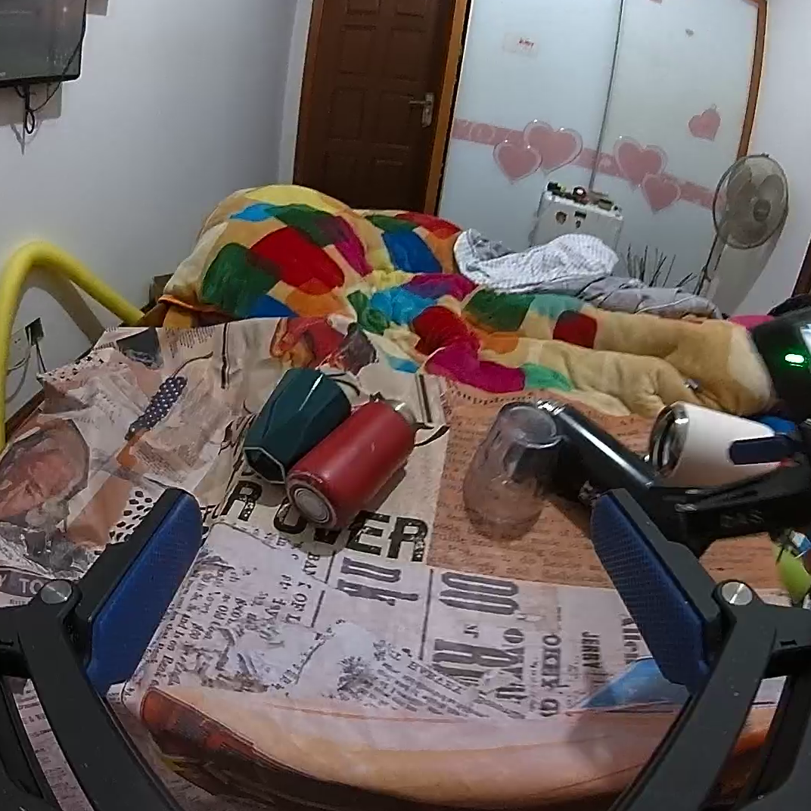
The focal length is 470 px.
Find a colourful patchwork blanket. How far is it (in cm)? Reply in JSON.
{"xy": [395, 283], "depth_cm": 97.7}
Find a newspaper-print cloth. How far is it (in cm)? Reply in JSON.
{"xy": [365, 599], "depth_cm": 29.5}
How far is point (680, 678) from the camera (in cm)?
6.0
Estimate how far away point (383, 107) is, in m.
2.50
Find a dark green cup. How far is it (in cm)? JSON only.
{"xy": [294, 424], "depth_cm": 36.4}
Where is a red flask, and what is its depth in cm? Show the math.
Pixel: (346, 471)
Edges: (328, 435), (381, 491)
Apparent size = √((381 − 328)² + (491 − 435)²) = 77 px
True size ≈ 6.0 cm
Depth = focal length × true size / apparent size = 470 × 6.0 / 77 = 36.6 cm
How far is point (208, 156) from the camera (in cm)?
186.9
